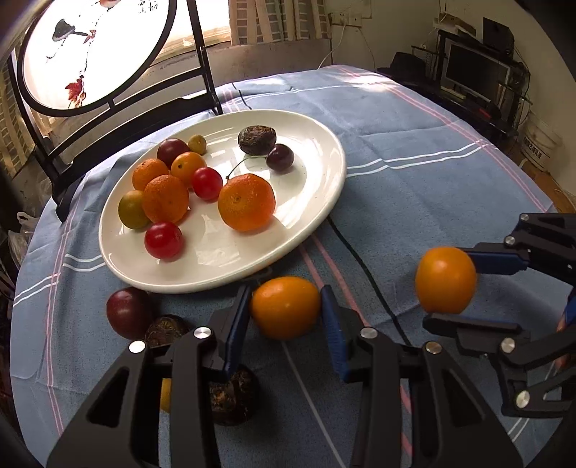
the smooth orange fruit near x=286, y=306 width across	3.7 centimetres
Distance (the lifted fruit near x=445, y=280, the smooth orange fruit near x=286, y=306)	7.9 centimetres
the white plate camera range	13.5 centimetres
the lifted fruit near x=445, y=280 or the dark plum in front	the lifted fruit
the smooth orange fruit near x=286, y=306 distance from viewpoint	10.5 centimetres
